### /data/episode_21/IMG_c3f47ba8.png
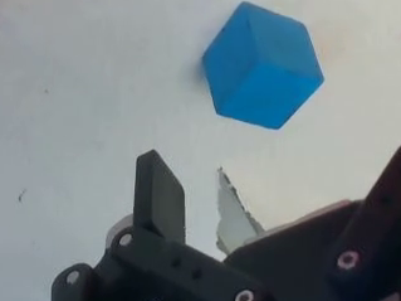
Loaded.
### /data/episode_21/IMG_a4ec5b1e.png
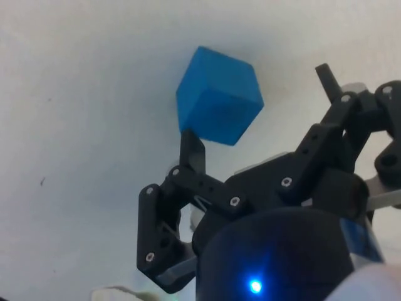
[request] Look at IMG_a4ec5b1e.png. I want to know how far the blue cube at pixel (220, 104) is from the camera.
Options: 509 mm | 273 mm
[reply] 273 mm
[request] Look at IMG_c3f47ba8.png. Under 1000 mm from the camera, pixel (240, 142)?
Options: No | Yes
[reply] Yes
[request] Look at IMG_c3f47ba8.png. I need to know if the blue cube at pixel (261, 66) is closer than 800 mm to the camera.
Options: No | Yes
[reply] Yes
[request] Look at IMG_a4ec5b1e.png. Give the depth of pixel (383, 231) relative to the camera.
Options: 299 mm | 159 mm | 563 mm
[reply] 563 mm
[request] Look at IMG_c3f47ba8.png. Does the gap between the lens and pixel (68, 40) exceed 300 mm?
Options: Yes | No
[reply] Yes
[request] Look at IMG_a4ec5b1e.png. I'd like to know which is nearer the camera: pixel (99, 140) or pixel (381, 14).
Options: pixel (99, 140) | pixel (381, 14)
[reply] pixel (381, 14)
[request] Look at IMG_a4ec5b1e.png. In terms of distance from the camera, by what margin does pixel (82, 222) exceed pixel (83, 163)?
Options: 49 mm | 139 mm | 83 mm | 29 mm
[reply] 83 mm
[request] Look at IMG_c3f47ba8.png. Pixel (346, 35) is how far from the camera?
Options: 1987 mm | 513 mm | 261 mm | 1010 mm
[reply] 513 mm
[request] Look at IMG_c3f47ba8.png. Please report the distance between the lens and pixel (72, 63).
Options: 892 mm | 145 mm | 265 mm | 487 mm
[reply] 487 mm
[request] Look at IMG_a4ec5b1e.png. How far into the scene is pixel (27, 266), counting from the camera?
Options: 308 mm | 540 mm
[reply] 540 mm
